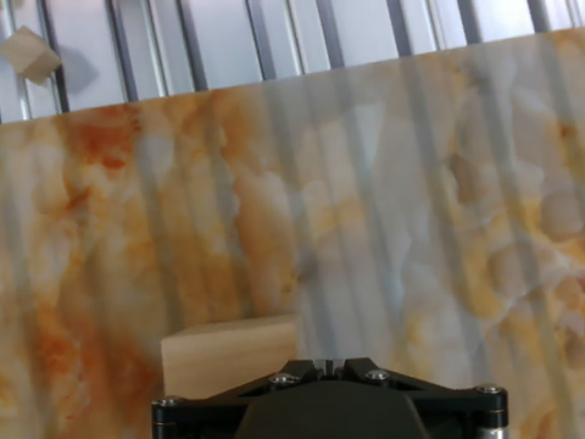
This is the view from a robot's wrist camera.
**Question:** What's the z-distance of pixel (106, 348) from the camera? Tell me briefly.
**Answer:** 31.6 cm.

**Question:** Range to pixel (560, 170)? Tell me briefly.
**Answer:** Close to 30.4 cm.

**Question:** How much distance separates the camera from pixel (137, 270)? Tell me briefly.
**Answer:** 31.8 cm, roughly.

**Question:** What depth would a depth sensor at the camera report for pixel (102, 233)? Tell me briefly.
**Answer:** Its depth is about 32.0 cm.

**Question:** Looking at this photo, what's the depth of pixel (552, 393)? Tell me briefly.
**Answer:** Depth: 29.5 cm.

